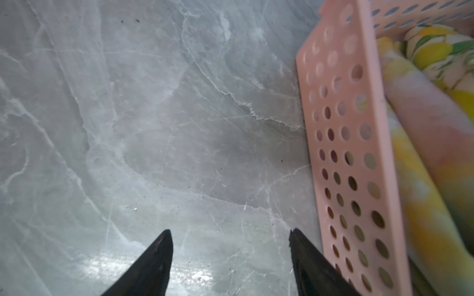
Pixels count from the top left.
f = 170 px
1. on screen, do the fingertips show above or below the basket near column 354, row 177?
In the image, the fingertips are below the basket near column 354, row 177.
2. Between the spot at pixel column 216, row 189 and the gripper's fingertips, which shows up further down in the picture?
In the picture, the gripper's fingertips appear further down.
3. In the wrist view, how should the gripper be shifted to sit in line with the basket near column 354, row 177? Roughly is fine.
Shift 3 inches to the right and 1 inch up.
